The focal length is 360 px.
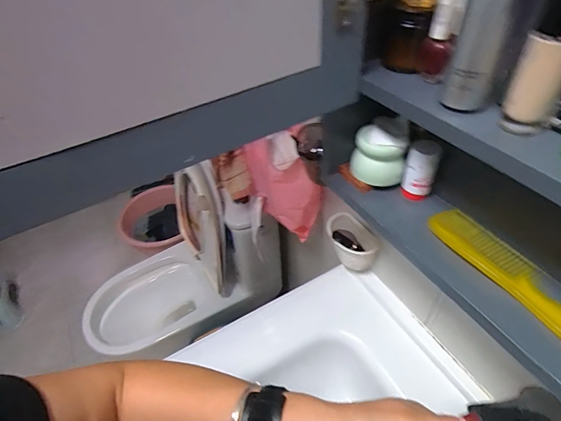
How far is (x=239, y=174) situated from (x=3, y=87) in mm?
621

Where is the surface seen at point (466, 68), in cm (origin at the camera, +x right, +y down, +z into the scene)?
(16.9, -12.8, 32.4)

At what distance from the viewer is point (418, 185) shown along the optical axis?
473mm

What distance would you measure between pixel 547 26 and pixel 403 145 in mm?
211

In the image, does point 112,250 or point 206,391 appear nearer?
point 206,391

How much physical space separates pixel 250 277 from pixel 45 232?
1342 millimetres

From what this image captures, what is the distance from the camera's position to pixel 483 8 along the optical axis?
291mm

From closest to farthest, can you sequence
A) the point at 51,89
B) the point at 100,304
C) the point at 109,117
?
the point at 51,89 → the point at 109,117 → the point at 100,304

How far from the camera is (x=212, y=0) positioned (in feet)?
0.64

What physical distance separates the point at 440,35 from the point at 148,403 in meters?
0.46

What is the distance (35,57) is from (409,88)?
0.34m

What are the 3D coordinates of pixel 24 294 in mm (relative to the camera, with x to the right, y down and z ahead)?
(-1354, 442, 1886)

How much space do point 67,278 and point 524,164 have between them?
2162 millimetres

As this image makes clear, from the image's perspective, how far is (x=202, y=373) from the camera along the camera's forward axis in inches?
13.99

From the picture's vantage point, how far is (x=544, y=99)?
0.29 m

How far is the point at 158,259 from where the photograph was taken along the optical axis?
1437mm

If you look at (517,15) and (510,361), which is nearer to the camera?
(517,15)

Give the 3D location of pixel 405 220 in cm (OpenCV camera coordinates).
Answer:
(16.7, 1.3, 47.7)

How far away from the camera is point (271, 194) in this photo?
0.81 meters

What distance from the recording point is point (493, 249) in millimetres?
413

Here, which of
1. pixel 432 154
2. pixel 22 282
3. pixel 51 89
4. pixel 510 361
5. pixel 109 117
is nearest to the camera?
pixel 51 89

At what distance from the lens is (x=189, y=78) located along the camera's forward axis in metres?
0.28

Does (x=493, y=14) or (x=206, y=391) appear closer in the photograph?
(x=493, y=14)
